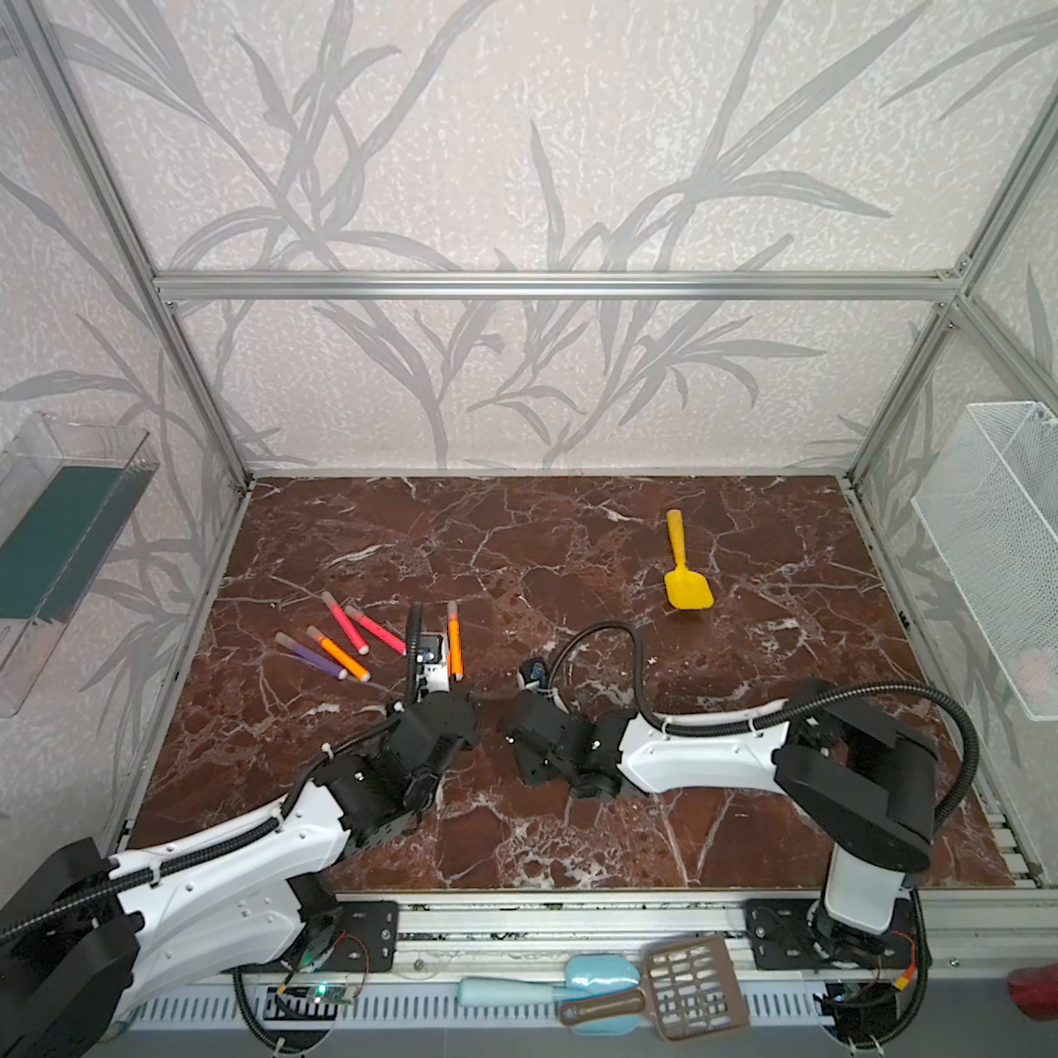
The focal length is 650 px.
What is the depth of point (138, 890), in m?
0.444
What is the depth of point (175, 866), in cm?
46.9
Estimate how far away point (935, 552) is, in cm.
87.8
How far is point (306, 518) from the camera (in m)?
1.173
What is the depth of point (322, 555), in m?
1.122
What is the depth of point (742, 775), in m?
0.540
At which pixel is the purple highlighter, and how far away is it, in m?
(285, 641), 1.001 m
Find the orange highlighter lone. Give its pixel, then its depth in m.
(361, 673), 0.964 m
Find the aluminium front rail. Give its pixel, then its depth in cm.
(435, 928), 76.8 cm
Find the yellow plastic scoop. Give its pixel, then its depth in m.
(687, 589), 1.060 m
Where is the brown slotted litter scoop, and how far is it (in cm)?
(693, 989), 72.4 cm
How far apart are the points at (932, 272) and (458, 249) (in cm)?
70.6
